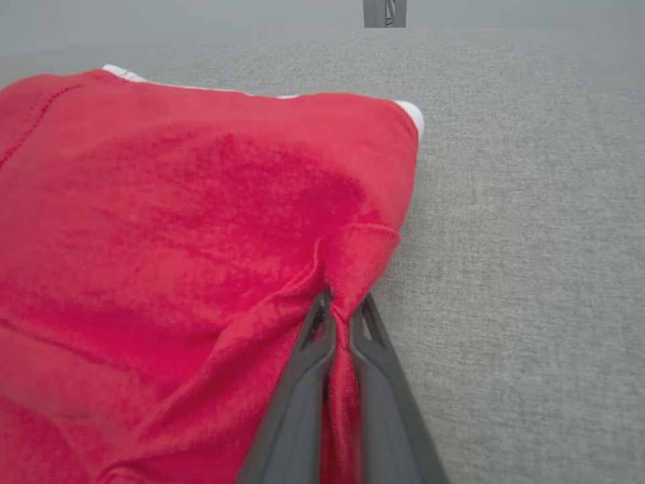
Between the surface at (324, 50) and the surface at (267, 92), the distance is 7.4 cm.
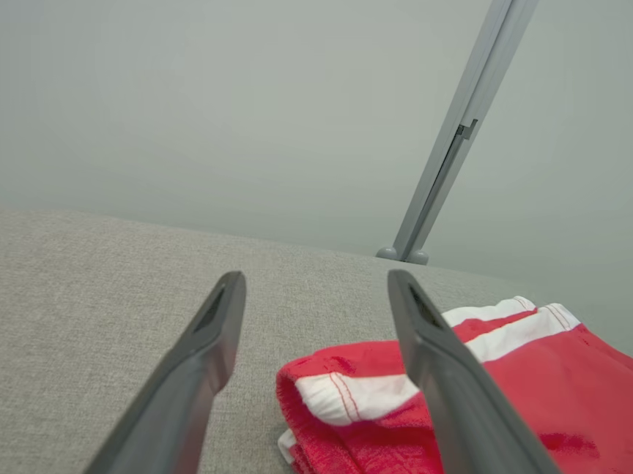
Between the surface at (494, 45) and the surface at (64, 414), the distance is 67.5 cm.
